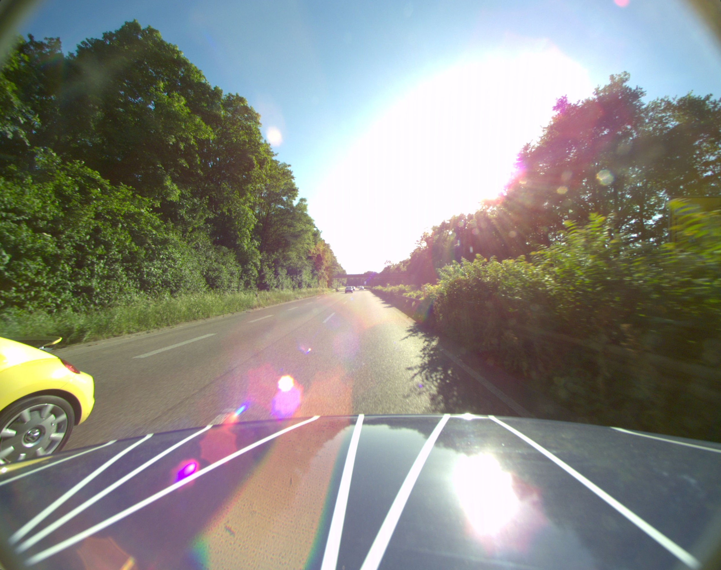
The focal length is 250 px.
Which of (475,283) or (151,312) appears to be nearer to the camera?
(475,283)

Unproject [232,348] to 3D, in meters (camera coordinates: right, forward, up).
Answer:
(-3.75, 7.35, -1.74)

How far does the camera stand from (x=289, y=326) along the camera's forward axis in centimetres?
1094

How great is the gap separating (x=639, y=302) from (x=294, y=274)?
143 feet

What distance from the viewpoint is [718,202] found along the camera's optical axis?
47.9 feet

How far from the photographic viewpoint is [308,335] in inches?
349

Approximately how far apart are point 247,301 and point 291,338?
13.2 meters

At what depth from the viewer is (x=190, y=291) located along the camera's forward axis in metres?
16.6

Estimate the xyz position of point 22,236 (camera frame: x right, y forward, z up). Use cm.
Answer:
(-1065, 795, 161)

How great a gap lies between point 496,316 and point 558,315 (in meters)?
1.41

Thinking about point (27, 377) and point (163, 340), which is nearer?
point (27, 377)

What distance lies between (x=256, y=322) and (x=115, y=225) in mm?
8423

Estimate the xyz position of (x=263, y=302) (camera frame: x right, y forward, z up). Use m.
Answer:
(-8.66, 22.31, -1.32)

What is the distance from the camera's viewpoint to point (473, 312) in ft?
18.8

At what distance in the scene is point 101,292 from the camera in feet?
34.3

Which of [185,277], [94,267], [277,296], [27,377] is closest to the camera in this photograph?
[27,377]

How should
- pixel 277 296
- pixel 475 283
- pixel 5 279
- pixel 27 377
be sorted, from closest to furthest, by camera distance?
pixel 27 377, pixel 475 283, pixel 5 279, pixel 277 296

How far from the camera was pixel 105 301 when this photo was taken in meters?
10.5

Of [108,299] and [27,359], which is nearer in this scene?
[27,359]

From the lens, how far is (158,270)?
1342cm

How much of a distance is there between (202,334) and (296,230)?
1215 inches

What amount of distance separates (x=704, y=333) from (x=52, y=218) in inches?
623

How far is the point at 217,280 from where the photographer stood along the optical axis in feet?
65.3
